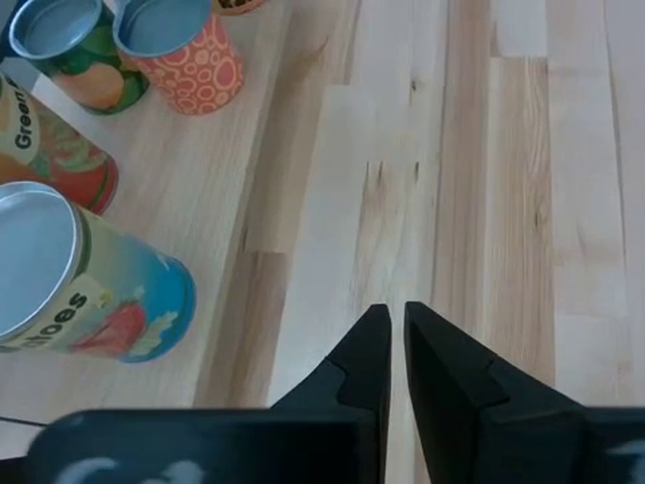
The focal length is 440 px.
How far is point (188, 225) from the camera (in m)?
0.281
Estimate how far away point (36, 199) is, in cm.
18.6
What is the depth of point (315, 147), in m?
0.343
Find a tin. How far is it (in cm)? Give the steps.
Pixel: (42, 281)
Edges: (51, 349), (65, 199)
Span in the image = √((65 − 51)² + (349 − 199)²) = 151 px
Real span ≈ 6.4 cm
Distance from the camera = focal length × real span ÷ span in the image = 440 × 6.4 ÷ 151 = 18.6 cm
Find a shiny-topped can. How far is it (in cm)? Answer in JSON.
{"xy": [62, 39], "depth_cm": 28.2}
